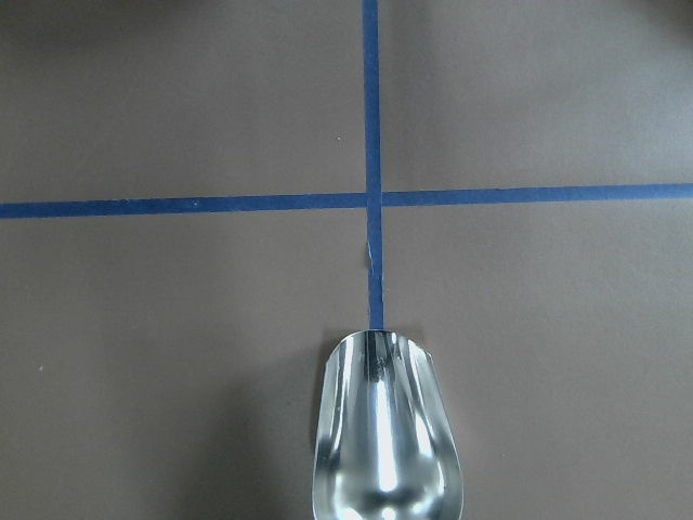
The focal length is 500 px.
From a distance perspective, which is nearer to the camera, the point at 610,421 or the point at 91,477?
the point at 91,477

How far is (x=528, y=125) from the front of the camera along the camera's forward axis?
1.127 ft

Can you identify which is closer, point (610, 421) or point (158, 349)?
point (158, 349)

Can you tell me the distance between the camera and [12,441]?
0.334 metres

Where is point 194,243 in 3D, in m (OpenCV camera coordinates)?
(-0.102, -0.010, 0.334)

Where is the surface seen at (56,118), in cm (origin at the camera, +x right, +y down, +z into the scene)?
(-18.7, -9.0, 32.1)

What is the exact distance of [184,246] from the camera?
0.333 m

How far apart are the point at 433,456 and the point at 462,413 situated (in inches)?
1.65

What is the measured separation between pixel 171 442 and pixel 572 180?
0.331 meters

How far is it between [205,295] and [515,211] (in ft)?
0.723

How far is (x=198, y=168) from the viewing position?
0.330 metres

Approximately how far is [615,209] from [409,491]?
9.45 inches

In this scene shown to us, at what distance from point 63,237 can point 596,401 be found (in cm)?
38.6

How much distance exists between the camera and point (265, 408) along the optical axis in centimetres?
34.6

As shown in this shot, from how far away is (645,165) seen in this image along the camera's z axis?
35.2 centimetres

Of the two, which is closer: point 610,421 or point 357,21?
point 357,21

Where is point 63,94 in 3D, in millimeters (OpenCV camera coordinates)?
(-182, -105, 320)

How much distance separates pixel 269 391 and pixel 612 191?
0.277 m

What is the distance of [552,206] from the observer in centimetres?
34.9

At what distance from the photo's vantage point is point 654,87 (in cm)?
34.8

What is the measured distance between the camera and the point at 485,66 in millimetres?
339
